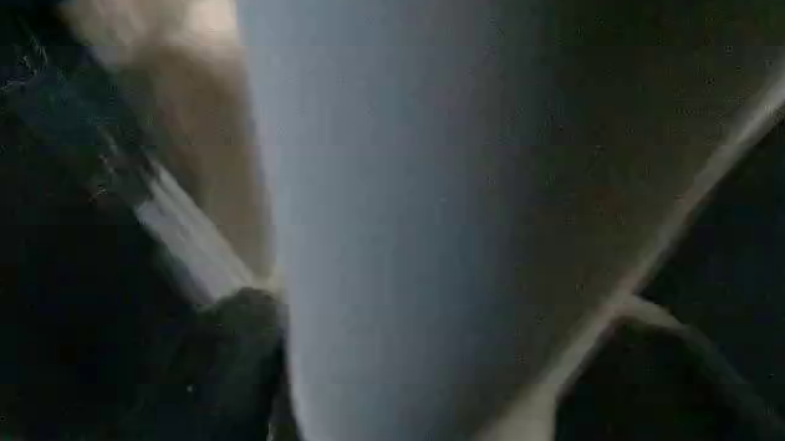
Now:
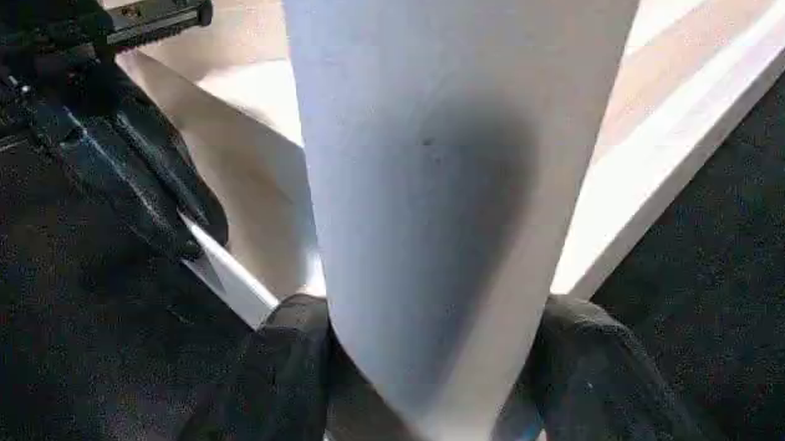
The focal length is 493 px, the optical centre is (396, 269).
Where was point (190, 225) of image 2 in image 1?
moved
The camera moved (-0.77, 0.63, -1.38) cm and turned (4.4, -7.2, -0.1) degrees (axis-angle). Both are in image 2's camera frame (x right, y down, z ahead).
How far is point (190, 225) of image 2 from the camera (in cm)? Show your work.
Same point in image 1: it moved, so can't triangulate
Estimated depth ~ 17.5 cm
